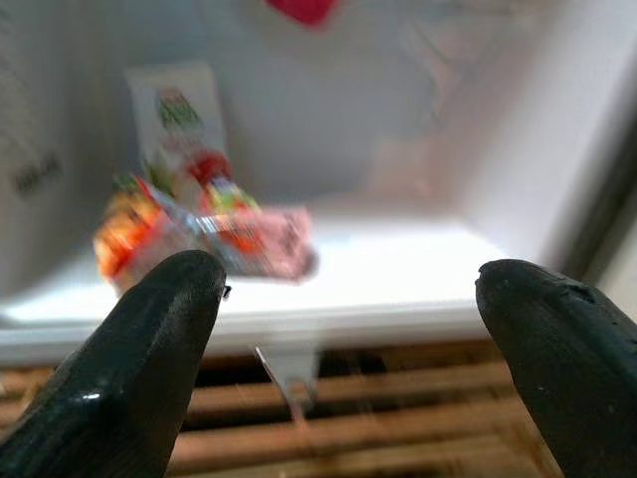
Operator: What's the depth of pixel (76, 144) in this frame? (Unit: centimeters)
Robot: 33.4 cm
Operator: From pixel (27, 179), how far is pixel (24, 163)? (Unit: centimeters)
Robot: 1.1 cm
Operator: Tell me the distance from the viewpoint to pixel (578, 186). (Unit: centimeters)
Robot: 24.5 cm
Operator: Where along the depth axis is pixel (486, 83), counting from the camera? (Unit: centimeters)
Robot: 33.2 cm
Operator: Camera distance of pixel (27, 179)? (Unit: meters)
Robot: 0.270 m
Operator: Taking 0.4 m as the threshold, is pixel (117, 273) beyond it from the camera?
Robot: no
